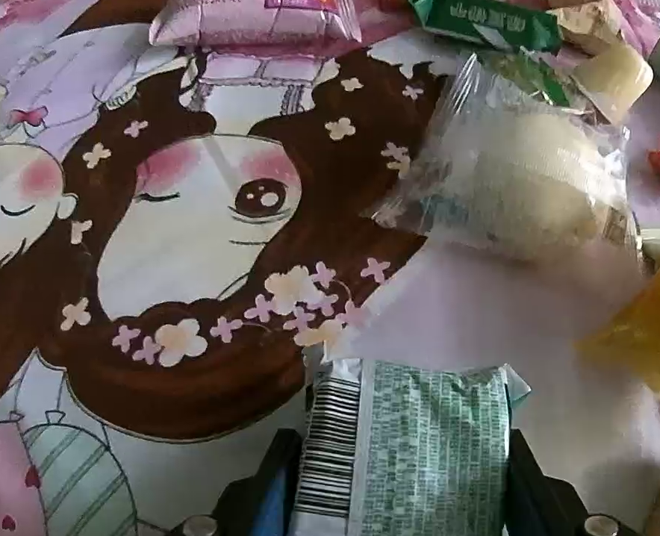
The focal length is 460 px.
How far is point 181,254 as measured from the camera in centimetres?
16.3

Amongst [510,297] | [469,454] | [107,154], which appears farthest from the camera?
[107,154]

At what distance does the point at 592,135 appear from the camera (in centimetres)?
15.3

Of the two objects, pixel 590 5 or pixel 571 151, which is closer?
pixel 571 151

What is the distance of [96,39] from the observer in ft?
0.750

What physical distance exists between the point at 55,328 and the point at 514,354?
166 millimetres

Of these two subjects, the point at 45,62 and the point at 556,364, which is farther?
the point at 45,62

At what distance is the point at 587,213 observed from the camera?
0.142m

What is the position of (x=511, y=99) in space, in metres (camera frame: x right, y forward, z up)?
(0.066, 0.156, 0.066)

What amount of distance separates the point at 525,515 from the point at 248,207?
140mm

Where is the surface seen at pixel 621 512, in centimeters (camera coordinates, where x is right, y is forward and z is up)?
(9.8, 11.6, -8.2)

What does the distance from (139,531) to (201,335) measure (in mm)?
67

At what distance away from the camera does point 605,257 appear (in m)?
0.167

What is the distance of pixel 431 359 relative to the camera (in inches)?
5.72

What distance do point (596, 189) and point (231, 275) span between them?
0.133 meters

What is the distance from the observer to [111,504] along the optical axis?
0.389 ft

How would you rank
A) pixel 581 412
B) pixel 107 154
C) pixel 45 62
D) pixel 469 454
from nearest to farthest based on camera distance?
pixel 469 454, pixel 581 412, pixel 107 154, pixel 45 62

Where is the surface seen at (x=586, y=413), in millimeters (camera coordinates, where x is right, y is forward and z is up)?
(88, 135, -49)

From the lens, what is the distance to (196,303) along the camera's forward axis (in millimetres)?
154

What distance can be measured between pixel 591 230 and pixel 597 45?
6.87 inches

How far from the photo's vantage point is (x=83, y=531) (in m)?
0.113

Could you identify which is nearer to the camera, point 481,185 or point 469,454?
point 469,454
